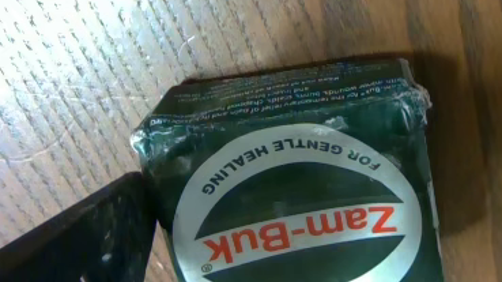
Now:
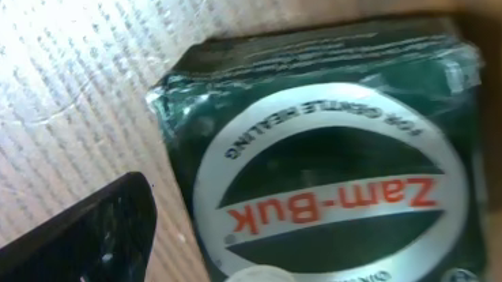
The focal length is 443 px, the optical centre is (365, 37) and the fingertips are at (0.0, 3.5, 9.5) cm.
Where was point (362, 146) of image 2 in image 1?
[327, 179]
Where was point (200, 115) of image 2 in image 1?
[179, 155]
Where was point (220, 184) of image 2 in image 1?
[197, 216]
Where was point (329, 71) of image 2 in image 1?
[297, 113]
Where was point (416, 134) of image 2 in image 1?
[376, 167]
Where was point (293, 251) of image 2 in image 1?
[265, 277]
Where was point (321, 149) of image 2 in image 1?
[290, 182]
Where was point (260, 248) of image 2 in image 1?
[234, 275]
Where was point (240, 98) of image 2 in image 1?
[215, 139]
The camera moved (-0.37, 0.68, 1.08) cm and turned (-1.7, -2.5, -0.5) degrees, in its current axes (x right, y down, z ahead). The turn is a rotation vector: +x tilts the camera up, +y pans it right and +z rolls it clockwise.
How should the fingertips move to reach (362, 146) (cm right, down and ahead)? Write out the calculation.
Same point in image 1: (327, 179)
Lens distortion: small
Without the rotation = (327, 179) rotated by (1.7, 2.5, 0.5) degrees = (346, 164)
Parallax in y = 164 - 146 = 18 px
Pixels from centre = 164 - 37 = 127 px
Depth = (focal length · move down - pixels from centre · move ahead) / parallax = (443 · 0.68 - 127 · 1.08) / 18 = (301.24 - 137.16) / 18 = 164.08 / 18 = 9.1 cm
Right of the camera = (x - centre x) · depth / focal length = (362 - 365) · 9.1 / 443 = -0.1 cm
Down from the camera = (y - centre y) · depth / focal length = (146 - 37) · 9.1 / 443 = 2.2 cm
From the fingertips = (right, down, depth) - fingertips = (-0.1, 2.2, 9.1) - (0.0, 3.5, 9.5) = (-0.1, -1.3, -0.4) cm
Between the fingers? maybe
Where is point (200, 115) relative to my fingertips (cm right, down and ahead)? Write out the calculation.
Same point in image 1: (179, 155)
Lens distortion: small
Without the rotation = (179, 155) rotated by (1.7, 2.5, 0.5) degrees = (202, 138)
Parallax in y = 138 - 115 = 23 px
Pixels from centre = 138 - 37 = 101 px
Depth = (focal length · move down - pixels from centre · move ahead) / parallax = (443 · 0.68 - 101 · 1.08) / 23 = (301.24 - 109.08) / 23 = 192.16 / 23 = 8.4 cm
Right of the camera = (x - centre x) · depth / focal length = (200 - 365) · 8.4 / 443 = -3.1 cm
Down from the camera = (y - centre y) · depth / focal length = (115 - 37) · 8.4 / 443 = 1.5 cm
From the fingertips = (right, down, depth) - fingertips = (-3.1, 1.5, 8.4) - (0.0, 3.5, 9.5) = (-3.1, -2.0, -1.1) cm
Between the fingers? no
